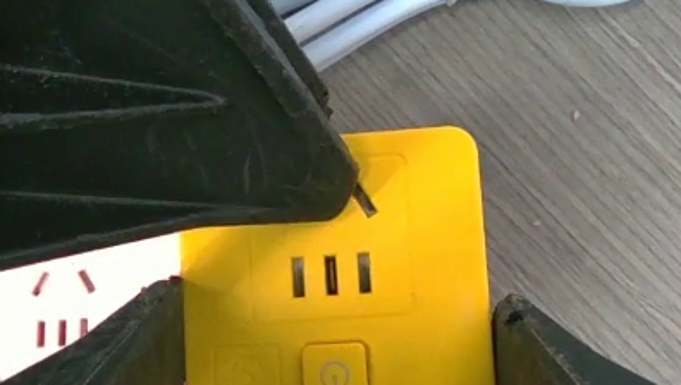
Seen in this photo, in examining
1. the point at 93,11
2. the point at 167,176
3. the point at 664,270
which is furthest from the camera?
the point at 664,270

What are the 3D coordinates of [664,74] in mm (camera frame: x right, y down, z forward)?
(99, -36, 226)

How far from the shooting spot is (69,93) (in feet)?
0.334

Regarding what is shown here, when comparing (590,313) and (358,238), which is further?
(590,313)

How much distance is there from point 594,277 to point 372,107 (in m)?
0.086

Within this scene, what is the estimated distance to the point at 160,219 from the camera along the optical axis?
0.120 m

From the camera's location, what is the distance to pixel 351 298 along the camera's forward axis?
0.138 meters

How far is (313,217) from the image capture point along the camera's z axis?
0.136 meters

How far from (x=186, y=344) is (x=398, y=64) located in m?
0.127

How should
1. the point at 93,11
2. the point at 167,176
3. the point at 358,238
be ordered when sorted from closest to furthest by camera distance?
the point at 93,11
the point at 167,176
the point at 358,238

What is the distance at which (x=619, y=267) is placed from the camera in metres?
0.225

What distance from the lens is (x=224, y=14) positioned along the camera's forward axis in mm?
102

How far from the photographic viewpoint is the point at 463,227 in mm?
138

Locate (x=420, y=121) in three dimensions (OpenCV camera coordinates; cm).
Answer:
(2.5, -2.2, 23.3)

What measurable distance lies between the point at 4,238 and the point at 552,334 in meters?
0.084

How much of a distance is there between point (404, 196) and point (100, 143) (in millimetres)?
56

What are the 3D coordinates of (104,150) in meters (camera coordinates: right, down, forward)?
(-0.035, -0.006, 0.112)

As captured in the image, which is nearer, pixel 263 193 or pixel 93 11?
pixel 93 11

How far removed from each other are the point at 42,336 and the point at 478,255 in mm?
134

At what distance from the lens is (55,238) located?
0.111 metres

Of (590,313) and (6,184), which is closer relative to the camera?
(6,184)

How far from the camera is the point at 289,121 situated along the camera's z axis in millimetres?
120
